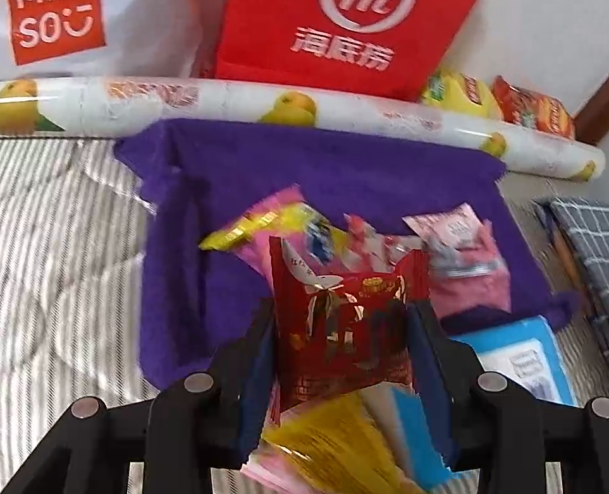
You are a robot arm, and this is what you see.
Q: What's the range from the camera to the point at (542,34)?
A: 44.7 cm.
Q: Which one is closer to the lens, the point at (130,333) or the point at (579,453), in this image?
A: The point at (579,453).
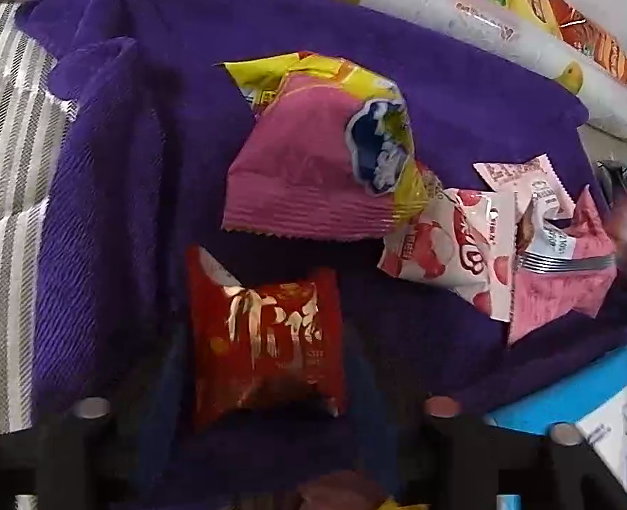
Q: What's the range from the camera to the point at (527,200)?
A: 24.1 cm.
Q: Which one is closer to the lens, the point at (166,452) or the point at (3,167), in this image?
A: The point at (166,452).
